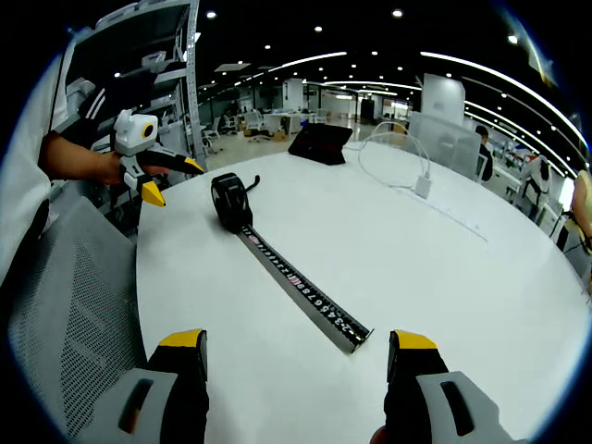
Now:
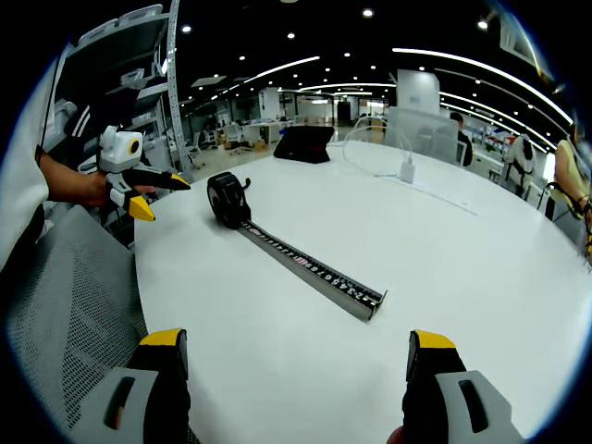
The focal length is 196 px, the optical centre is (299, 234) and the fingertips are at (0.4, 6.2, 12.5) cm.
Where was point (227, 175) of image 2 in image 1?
[231, 177]
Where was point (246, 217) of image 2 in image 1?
[247, 222]
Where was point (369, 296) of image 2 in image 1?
[355, 330]
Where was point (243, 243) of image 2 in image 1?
[241, 250]
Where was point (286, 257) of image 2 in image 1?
[280, 273]
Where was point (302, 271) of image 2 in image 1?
[294, 291]
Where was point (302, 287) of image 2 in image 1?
[291, 308]
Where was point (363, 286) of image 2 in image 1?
[351, 318]
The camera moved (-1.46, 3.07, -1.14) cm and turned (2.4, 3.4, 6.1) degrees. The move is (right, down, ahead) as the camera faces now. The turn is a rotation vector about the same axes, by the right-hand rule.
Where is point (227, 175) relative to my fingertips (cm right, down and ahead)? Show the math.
In image 1: (231, 177)
Lens distortion: too large to triangulate
Depth by eye: about 29.6 cm
Right of the camera: about -11.9 cm
Down from the camera: about -9.8 cm
Offset = (right, down, depth) - fingertips = (-11.9, -9.8, 29.6) - (0.4, 6.2, 12.5) = (-12.3, -16.0, 17.1) cm
Between the fingers? no
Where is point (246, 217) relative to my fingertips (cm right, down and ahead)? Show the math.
In image 1: (247, 222)
Lens distortion: small
Corrected for the turn = (247, 222) rotated by (-2.4, -3.4, -6.1) degrees = (234, 236)
Shift in y = 236 - 217 = 19 px
Pixels from centre = 236 - 234 = 2 px
Depth = (focal length * move down - pixels from centre * move ahead) / shift = (196 * 3.07 - 2 * (-1.14)) / 19 = (601.72 - (-2.28)) / 19 = 604 / 19 = 31.8 cm
Right of the camera: about -8.8 cm
Down from the camera: about -2.8 cm
Offset = (right, down, depth) - fingertips = (-8.8, -2.8, 31.8) - (0.4, 6.2, 12.5) = (-9.2, -9.0, 19.3) cm
Between the fingers? no
